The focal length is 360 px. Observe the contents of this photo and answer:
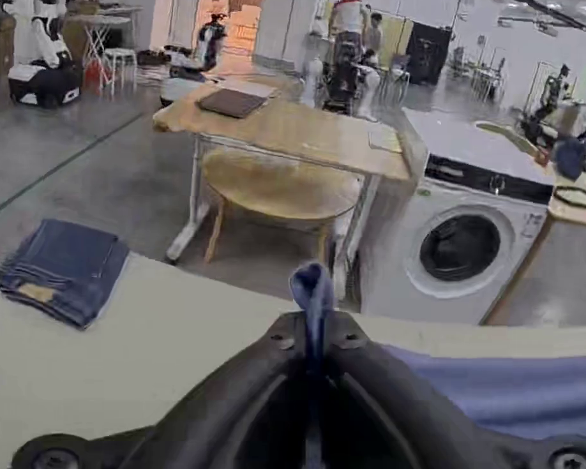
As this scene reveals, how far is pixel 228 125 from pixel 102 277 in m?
0.791

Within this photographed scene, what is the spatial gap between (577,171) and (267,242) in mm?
1822

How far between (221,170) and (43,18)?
8.361ft

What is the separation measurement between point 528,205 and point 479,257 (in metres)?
0.319

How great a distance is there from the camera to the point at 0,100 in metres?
2.666

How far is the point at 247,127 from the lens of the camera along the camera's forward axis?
1.347 m

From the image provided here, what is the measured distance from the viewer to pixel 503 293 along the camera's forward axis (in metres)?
1.589

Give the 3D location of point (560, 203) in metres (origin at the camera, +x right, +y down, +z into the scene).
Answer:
(1.178, -0.078, 1.331)

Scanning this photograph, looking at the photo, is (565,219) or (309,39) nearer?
(565,219)

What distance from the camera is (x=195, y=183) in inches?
66.20

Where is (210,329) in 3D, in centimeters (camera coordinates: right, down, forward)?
(-17.9, 21.4, 78.7)

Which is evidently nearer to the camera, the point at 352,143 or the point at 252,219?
the point at 352,143

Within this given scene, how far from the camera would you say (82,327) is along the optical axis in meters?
0.675

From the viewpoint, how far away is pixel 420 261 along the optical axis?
1464 mm

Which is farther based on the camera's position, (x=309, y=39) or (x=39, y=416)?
(x=309, y=39)

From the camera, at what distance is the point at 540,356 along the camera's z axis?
33.68 inches

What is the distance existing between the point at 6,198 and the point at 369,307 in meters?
2.080

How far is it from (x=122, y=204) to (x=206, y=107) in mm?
915

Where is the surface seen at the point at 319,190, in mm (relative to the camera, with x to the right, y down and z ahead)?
(123, -204, 1685)

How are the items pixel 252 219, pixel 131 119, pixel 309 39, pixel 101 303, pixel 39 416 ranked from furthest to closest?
pixel 309 39
pixel 131 119
pixel 252 219
pixel 101 303
pixel 39 416

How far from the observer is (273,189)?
1.615 meters

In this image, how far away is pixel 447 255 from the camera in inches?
57.86

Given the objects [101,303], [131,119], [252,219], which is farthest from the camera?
[131,119]
